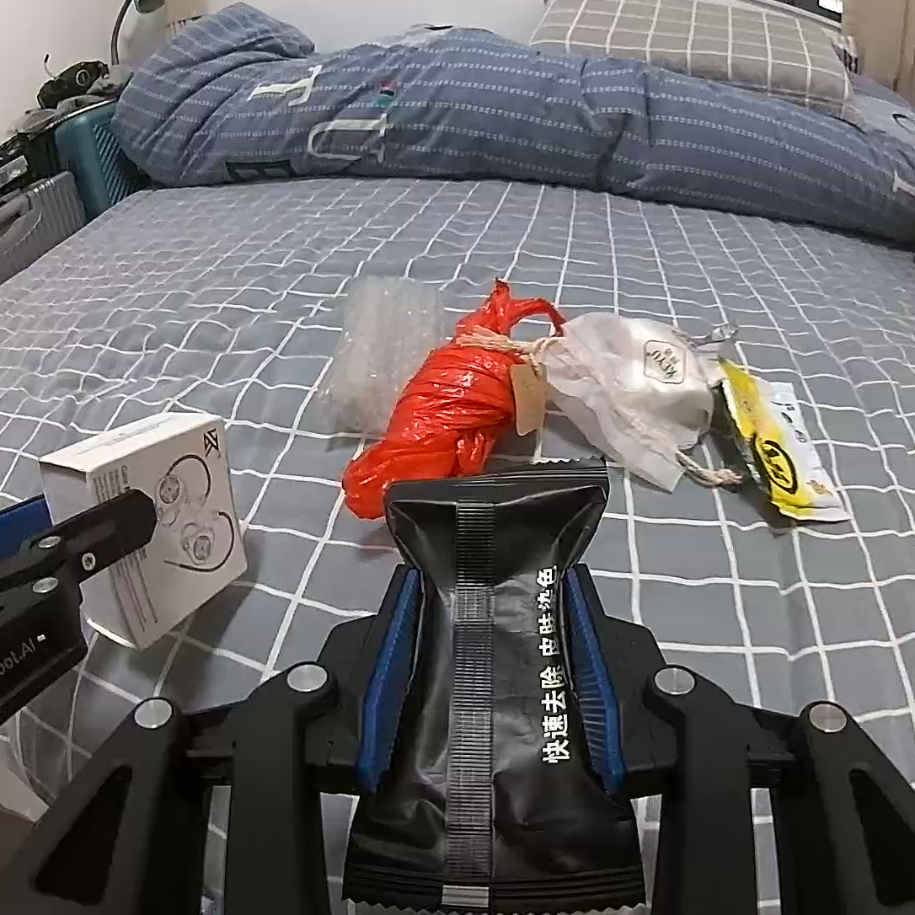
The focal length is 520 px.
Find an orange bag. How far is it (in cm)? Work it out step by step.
Pixel: (458, 420)
Opposite edges: (411, 378), (496, 442)
Size in the image = sqrt((496 - 411)^2 + (442 - 378)^2) = 106 px
Physical size: about 5.2 cm
Depth = focal length * physical size / size in the image = 520 * 5.2 / 106 = 25.5 cm
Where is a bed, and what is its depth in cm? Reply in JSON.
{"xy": [863, 623], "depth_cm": 19.8}
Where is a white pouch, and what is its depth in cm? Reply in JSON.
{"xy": [639, 387], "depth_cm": 27.9}
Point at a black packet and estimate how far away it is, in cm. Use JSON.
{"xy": [492, 648], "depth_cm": 10.6}
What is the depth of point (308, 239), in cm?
54.9
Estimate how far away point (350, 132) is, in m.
0.697
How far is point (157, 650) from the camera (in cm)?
18.3
